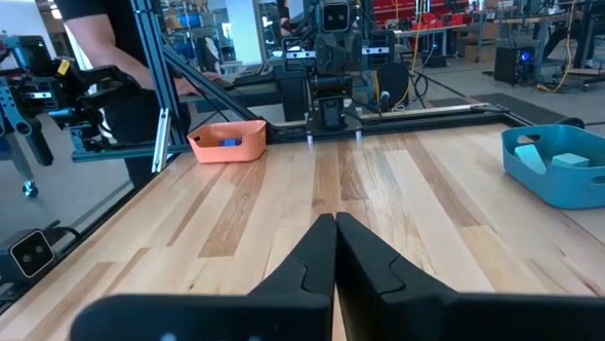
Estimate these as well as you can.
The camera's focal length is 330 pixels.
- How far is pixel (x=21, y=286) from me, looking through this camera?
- Estimated at 378 mm.
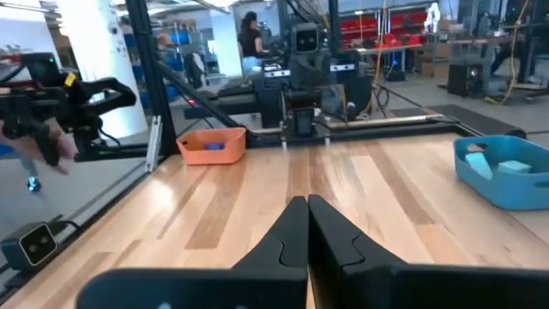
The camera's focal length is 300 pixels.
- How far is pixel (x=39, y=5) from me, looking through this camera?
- Estimated at 3702 mm.
